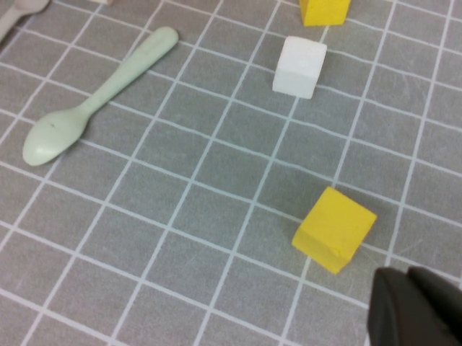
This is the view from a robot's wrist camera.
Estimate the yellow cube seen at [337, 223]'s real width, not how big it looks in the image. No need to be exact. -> ~3 centimeters.
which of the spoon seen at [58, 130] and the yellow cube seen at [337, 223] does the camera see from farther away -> The spoon.
